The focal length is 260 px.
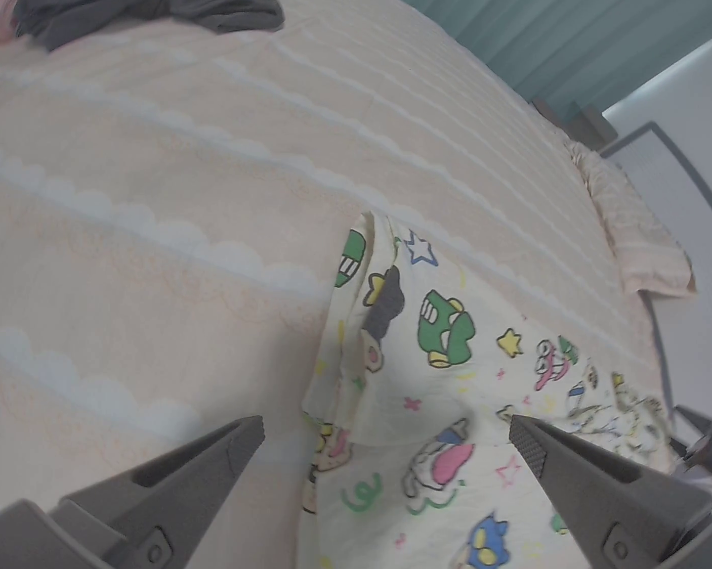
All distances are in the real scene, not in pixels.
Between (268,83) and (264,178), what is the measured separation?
0.363 feet

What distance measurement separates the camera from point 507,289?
0.208 metres

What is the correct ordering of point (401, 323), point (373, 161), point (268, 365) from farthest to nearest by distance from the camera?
1. point (373, 161)
2. point (401, 323)
3. point (268, 365)

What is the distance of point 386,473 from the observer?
0.346 feet

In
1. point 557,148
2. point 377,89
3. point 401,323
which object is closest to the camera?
point 401,323

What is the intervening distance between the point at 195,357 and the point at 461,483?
0.148 metres

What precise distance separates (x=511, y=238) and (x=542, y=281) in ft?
0.197

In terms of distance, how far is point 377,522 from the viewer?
0.093 metres

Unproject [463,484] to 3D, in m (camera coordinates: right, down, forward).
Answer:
(0.057, 0.111, 0.114)

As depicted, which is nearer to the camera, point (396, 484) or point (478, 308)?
point (396, 484)

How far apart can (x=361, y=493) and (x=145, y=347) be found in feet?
0.367

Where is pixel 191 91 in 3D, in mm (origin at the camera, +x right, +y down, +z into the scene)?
(-121, -138, 147)

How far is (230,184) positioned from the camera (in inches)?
5.35

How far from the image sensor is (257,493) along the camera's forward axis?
3.37 inches

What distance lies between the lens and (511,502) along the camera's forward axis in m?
0.117

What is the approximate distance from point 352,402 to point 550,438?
0.273 feet

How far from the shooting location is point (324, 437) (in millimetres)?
106

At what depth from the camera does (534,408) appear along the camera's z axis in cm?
15.9

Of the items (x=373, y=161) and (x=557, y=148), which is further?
(x=557, y=148)

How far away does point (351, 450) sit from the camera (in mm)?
106

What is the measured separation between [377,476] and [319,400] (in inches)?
1.79

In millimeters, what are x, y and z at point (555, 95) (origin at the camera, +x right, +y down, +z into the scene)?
(1104, -1113, 1047)

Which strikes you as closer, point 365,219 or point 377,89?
point 365,219
